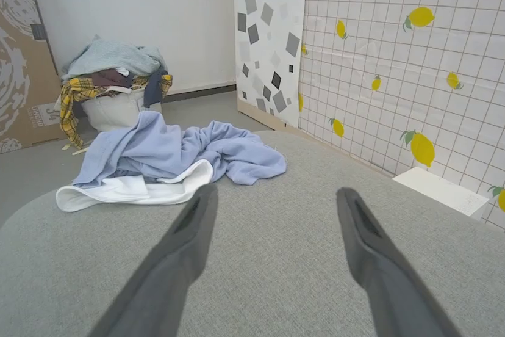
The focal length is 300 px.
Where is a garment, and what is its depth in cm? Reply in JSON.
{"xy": [147, 150], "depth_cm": 39.4}
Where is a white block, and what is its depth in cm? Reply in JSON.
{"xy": [454, 196], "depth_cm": 81.6}
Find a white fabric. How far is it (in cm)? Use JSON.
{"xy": [123, 190], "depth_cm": 40.6}
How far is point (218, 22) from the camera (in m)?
1.926
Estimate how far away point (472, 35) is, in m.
0.724
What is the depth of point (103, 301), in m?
0.275
